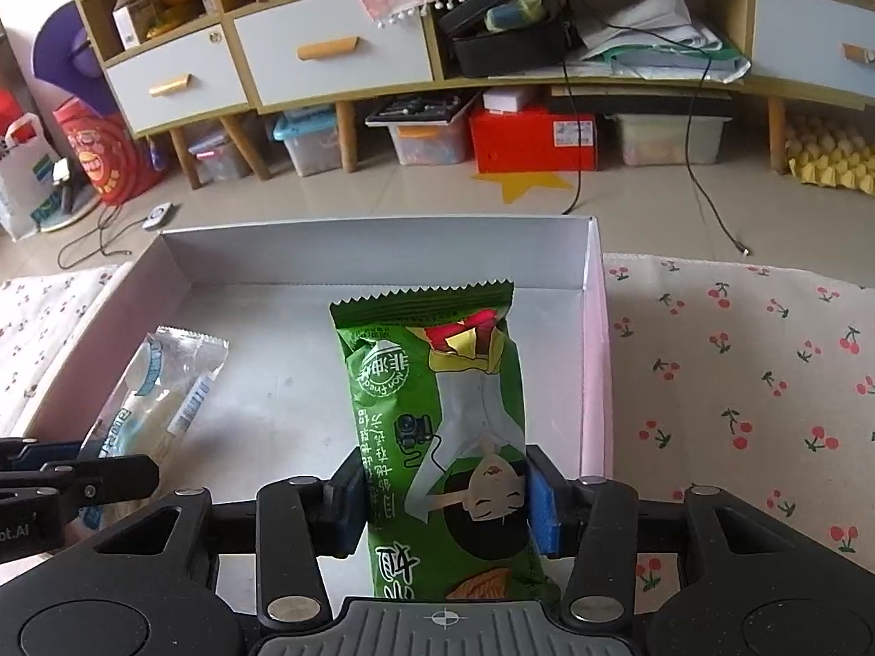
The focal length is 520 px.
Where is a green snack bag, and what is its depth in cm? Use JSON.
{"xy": [432, 360], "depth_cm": 11.9}
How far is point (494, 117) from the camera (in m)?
0.864
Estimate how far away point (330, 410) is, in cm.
22.9
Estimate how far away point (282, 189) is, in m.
1.060
